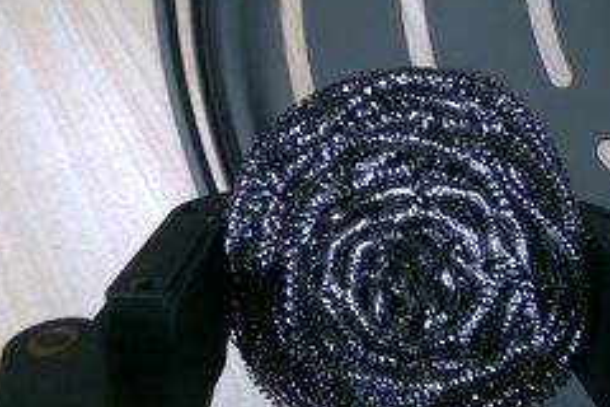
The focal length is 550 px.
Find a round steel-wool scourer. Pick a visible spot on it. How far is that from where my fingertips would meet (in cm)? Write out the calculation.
Where the fingertips would meet: at (378, 222), depth ≈ 11.2 cm
Round steel-wool scourer: at (407, 235), depth ≈ 7.6 cm
Ahead = object depth − fingertip depth = 7.6 − 11.2 = -3.6 cm
Right of the fingertips ≈ 0.1 cm
Down from the fingertips ≈ 0.0 cm
Distance = √(ahead² + right² + down²) = √((-3.6)² + 0.1² + 0.0²) = 3.6 cm
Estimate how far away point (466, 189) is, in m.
0.074
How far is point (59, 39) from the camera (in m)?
0.193
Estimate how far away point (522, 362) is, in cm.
7.9
